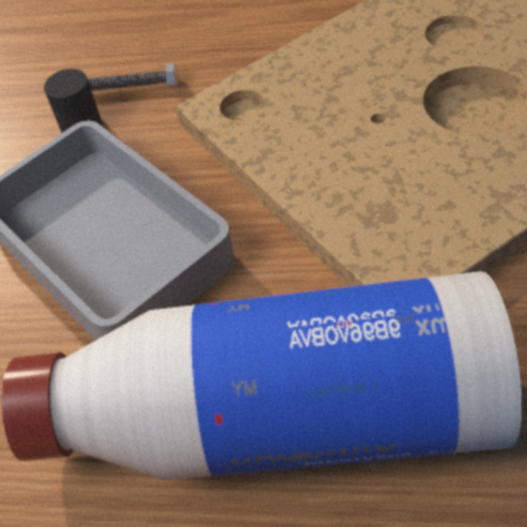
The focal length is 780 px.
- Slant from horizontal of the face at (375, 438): 74°
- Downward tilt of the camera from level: 52°
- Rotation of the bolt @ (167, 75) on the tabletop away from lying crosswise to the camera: 1°
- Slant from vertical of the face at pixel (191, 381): 67°
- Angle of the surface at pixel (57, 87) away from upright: 90°
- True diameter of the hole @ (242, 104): 2 centimeters
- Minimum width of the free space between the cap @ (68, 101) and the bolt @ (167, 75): 1 centimeter
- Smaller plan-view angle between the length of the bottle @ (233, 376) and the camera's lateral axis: 5°
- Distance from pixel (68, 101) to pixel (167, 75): 5 centimeters
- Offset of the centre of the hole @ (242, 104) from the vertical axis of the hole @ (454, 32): 9 centimeters
